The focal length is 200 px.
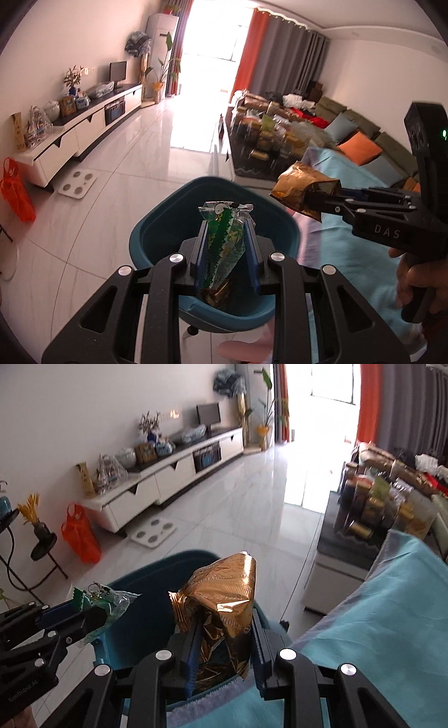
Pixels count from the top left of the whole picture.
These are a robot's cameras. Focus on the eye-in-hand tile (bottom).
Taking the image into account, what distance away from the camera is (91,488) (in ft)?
4.155

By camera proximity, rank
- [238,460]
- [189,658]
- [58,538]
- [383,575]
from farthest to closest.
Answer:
[238,460]
[58,538]
[383,575]
[189,658]

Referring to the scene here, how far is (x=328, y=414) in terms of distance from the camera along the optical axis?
2.662m

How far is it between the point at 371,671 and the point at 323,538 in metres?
0.644

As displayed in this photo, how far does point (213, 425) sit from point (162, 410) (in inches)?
35.59

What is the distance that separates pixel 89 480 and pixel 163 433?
981mm

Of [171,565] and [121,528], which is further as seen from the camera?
[121,528]

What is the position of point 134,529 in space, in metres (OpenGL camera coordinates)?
(-0.719, 0.150, -1.526)

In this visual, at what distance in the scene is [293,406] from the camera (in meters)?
2.865

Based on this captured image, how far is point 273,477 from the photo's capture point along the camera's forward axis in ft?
6.886

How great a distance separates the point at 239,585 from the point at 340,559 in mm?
620

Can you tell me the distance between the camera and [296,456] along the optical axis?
2.657m

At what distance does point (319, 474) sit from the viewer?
2.178 meters

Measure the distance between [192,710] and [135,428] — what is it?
2020 mm

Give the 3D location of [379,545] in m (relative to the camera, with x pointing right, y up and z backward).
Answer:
(0.621, 0.021, -0.640)

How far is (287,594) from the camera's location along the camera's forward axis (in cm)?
100.0

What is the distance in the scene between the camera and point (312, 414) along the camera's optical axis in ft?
9.258

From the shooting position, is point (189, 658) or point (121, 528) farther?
point (121, 528)

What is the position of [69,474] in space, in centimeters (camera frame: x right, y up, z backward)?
(-115.9, 57.9, -114.8)

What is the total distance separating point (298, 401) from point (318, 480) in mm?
2000

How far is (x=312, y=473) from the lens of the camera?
219.6 centimetres

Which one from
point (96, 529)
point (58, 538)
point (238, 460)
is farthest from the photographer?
point (238, 460)
